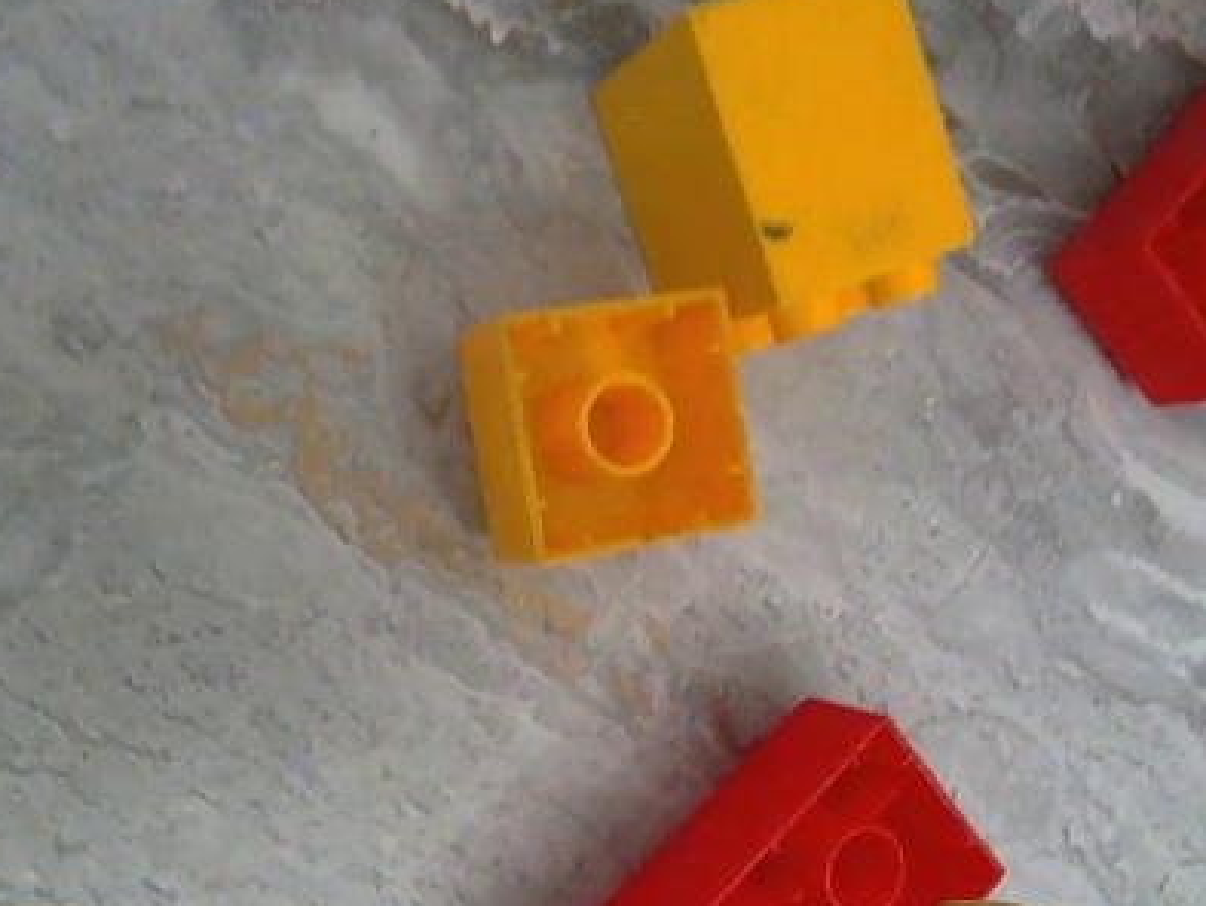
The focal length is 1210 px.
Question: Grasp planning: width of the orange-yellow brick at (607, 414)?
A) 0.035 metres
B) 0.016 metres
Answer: A) 0.035 metres

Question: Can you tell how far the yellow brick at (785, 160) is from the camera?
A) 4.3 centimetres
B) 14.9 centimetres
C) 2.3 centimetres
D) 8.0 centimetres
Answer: B) 14.9 centimetres

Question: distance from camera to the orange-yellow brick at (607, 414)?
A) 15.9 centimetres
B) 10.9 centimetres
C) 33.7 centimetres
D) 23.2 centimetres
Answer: A) 15.9 centimetres

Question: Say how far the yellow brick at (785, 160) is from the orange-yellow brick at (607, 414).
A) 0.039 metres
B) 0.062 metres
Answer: A) 0.039 metres

